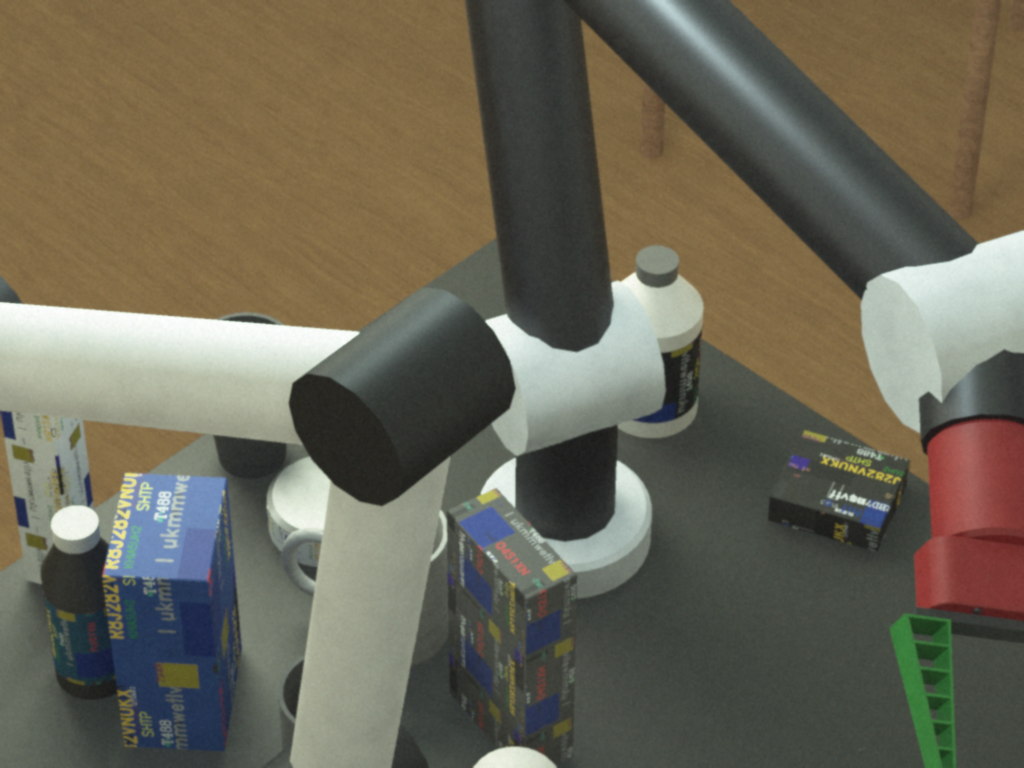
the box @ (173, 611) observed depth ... 6.4 feet
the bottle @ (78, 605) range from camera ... 6.6 feet
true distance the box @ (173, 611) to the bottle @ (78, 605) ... 0.3 feet
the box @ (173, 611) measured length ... 0.6 feet
